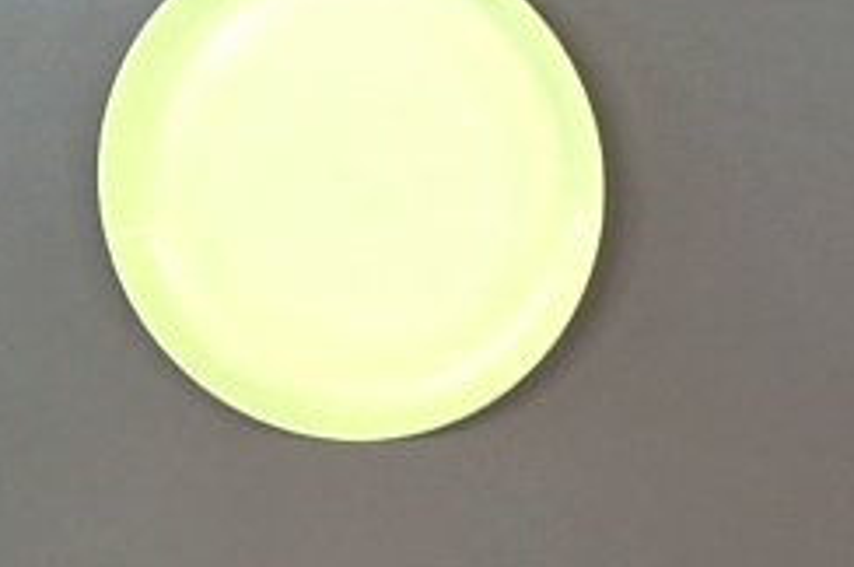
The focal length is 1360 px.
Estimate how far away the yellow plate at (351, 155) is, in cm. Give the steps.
True size ≈ 18.4 cm
Edges: (99, 182), (600, 182)
Size in the image = 600 - 99 = 501 px
Depth = focal length * true size / size in the image = 1360 * 18.4 / 501 = 49.9 cm
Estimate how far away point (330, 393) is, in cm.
51.8
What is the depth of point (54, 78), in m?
0.500
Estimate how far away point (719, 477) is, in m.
0.525
